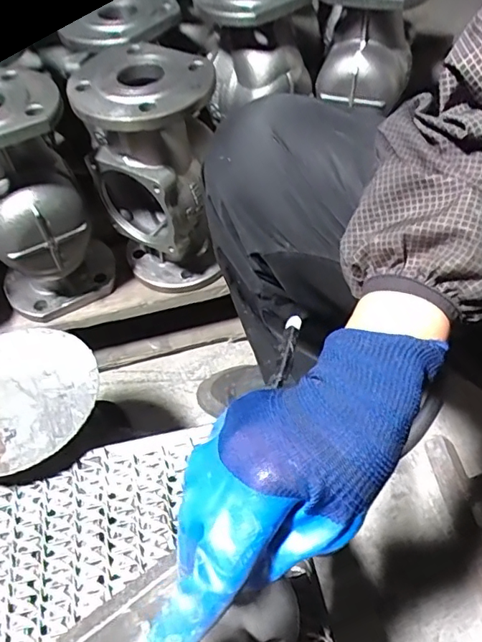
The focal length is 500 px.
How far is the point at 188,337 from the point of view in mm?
809

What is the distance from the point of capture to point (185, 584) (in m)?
0.232

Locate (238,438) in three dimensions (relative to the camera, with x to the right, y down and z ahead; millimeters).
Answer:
(-1, 58, 247)

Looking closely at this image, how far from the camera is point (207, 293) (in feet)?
2.419

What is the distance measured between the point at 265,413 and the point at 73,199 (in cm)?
42.0

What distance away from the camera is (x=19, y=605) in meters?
0.419

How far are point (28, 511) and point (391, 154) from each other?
433mm

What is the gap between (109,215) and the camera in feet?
2.184

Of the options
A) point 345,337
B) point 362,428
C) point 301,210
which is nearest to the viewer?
point 362,428

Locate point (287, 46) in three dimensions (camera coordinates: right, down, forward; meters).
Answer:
(0.065, -0.379, 0.697)

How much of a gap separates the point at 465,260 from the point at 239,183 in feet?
0.610

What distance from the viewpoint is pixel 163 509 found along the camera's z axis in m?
0.463

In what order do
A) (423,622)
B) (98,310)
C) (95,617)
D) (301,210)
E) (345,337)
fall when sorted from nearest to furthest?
(345,337)
(95,617)
(301,210)
(423,622)
(98,310)

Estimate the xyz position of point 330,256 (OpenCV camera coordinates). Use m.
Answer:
(0.068, -0.050, 0.385)

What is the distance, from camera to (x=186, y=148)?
1.918 feet

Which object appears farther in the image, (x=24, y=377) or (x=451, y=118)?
(x=24, y=377)

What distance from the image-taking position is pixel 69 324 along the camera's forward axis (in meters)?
0.705

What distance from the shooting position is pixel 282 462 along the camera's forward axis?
0.750 feet

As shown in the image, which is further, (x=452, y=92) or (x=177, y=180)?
(x=177, y=180)

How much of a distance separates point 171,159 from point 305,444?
1.439 feet

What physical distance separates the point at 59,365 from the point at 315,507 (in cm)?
36.1

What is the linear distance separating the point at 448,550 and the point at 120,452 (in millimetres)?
410

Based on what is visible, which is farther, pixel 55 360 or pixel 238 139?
pixel 55 360
